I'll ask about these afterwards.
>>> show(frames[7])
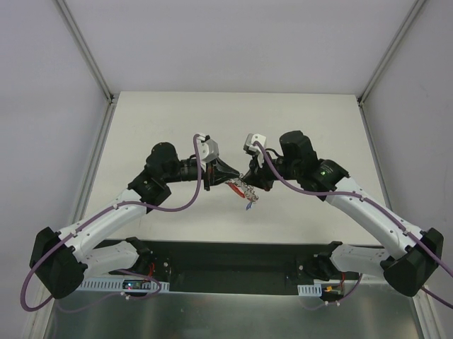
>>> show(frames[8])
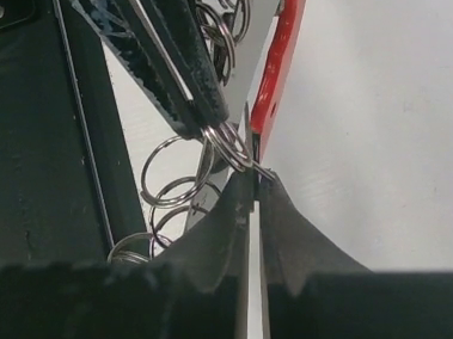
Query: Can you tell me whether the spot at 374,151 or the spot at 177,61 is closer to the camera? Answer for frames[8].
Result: The spot at 177,61
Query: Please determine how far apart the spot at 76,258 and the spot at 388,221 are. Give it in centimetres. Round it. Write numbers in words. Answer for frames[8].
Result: Twenty-five centimetres
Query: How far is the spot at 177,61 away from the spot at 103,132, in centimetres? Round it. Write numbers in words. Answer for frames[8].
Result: Thirty-two centimetres
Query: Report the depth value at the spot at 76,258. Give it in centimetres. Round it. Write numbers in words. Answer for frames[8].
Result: Thirty-nine centimetres
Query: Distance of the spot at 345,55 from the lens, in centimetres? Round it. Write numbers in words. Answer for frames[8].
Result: Thirty-seven centimetres
